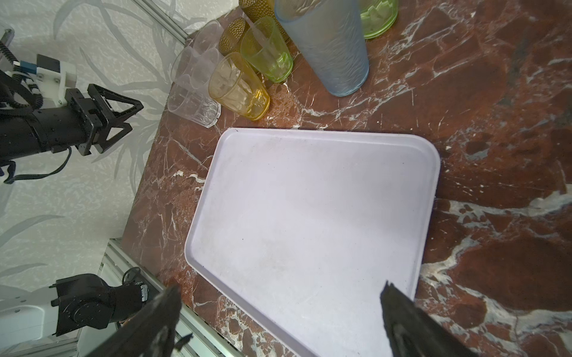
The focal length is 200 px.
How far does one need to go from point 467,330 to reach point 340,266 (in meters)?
0.12

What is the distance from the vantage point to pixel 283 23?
21.5cm

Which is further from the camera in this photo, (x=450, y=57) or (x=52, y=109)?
(x=52, y=109)

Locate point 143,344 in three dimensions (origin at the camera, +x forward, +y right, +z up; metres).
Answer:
(0.069, -0.046, -0.053)

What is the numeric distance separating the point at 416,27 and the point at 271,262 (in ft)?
1.21

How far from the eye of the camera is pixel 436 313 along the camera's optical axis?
0.634ft

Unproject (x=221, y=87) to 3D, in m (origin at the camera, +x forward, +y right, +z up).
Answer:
(0.342, -0.096, 0.148)

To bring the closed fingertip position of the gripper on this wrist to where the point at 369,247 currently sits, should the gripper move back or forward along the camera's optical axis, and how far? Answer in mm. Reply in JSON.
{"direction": "forward", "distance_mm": 142}

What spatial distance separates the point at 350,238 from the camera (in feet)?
0.82

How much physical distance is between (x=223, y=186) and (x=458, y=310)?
368mm

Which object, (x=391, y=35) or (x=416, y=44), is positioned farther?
(x=391, y=35)

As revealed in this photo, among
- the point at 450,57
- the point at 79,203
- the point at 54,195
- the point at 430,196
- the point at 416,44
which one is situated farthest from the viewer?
the point at 79,203

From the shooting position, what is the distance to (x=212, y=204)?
1.355 ft

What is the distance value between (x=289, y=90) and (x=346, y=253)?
0.921 ft

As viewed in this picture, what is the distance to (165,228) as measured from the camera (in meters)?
0.49

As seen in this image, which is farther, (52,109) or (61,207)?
(61,207)

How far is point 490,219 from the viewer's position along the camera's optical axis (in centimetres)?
18.9

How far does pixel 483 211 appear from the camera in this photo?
0.19 meters

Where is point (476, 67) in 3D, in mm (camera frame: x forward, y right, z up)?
(224, 221, 118)

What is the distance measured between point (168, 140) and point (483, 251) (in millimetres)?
690

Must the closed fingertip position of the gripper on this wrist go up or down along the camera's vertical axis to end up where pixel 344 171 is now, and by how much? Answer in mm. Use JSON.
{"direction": "up", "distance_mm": 61}

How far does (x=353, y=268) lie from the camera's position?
0.24 m

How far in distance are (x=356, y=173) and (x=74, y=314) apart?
1.682 feet

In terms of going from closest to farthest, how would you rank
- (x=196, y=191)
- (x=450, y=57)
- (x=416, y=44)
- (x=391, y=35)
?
(x=450, y=57) < (x=416, y=44) < (x=391, y=35) < (x=196, y=191)

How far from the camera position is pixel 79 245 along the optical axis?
2.014ft

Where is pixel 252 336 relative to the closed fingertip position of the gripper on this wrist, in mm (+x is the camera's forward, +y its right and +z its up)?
(201, -37, -164)

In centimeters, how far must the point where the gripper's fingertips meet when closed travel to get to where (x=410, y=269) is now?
18.4
